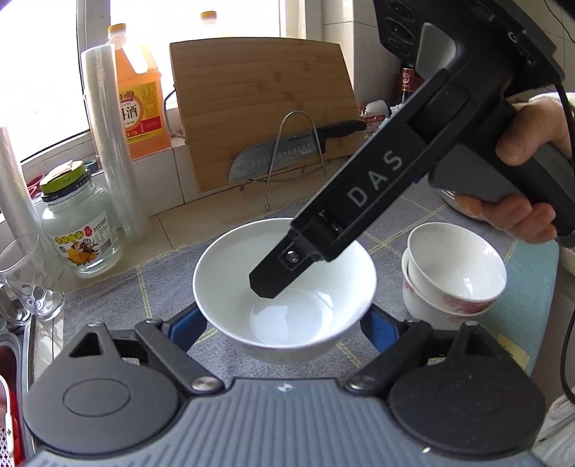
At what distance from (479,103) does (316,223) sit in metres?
0.070

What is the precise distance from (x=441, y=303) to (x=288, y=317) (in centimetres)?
12.9

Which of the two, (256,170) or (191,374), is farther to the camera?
(256,170)

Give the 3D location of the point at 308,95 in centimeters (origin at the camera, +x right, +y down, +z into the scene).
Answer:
(4.3, -26.7, 43.8)

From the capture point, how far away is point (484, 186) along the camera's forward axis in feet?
0.326

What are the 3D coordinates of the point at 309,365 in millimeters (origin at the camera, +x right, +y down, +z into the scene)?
(22, 109, 217)

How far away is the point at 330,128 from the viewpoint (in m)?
0.448

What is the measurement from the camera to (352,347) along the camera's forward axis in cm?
23.0

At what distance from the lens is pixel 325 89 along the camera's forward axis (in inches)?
17.90

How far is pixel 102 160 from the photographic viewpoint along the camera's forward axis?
0.297 m

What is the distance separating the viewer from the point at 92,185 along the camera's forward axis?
30.0cm

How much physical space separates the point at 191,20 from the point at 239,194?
35.9 cm

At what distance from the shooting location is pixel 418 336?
84 millimetres

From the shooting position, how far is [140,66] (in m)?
0.322

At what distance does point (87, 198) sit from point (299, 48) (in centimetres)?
44.4

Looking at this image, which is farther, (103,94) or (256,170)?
(256,170)

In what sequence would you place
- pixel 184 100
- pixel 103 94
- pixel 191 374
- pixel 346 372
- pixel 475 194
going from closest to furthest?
1. pixel 191 374
2. pixel 475 194
3. pixel 346 372
4. pixel 103 94
5. pixel 184 100

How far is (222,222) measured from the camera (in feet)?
1.350

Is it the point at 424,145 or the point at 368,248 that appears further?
the point at 368,248

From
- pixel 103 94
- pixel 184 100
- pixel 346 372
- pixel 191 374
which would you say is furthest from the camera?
pixel 184 100

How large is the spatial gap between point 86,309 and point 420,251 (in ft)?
1.299

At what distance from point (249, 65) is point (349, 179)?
41.3 cm

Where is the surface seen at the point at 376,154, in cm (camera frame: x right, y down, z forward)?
(2.7, -2.5, 7.1)
